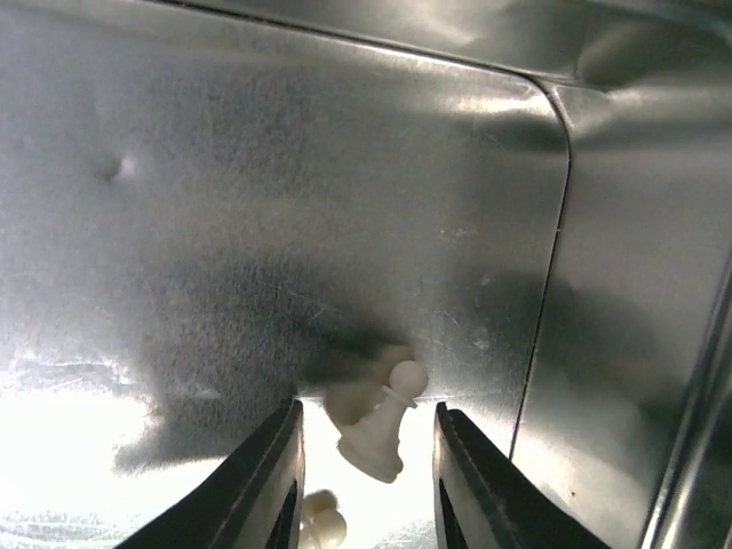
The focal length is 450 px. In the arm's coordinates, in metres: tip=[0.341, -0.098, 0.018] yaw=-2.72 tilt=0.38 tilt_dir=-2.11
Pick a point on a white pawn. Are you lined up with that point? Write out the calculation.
White pawn: pixel (370, 443)
Spot straight below the gripper: (363, 420)
Offset right in the image ≈ 0.002 m
Offset up in the image ≈ -0.005 m
Image right, in the arm's axes = (cos(yaw), sin(yaw)) = (cos(-2.72), sin(-2.72)) = (-0.912, -0.409)
Image up, in the arm's axes = (-sin(yaw), cos(yaw)) = (0.409, -0.912)
Move = offset right × image right + offset up × image up = 0.002 × (-0.912, -0.409) + (-0.005) × (0.409, -0.912) = (-0.004, 0.004) m
Target = tip + move = (0.341, -0.098) + (-0.004, 0.004) = (0.337, -0.094) m
Length of the move = √((-0.004)² + 0.004²) = 0.006 m
Lined up (within 0.02 m)? 0.006 < 0.02, so yes
